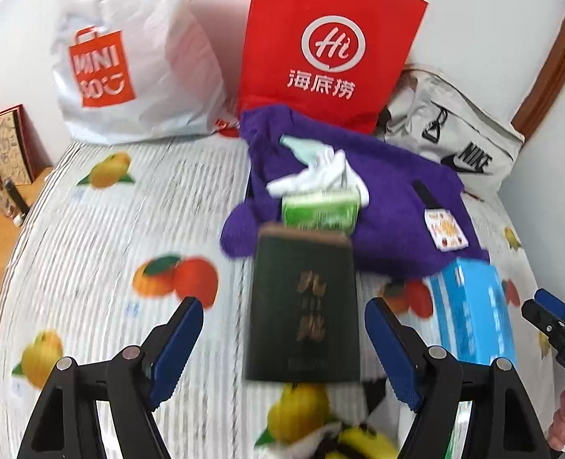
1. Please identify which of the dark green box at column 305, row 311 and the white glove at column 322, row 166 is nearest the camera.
dark green box
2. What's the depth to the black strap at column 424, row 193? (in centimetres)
36.4
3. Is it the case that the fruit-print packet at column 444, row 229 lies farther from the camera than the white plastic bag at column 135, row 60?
yes
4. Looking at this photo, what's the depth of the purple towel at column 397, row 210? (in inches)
12.8
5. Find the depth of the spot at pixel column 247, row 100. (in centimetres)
34.2
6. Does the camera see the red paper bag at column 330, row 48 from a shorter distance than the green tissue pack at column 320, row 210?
no
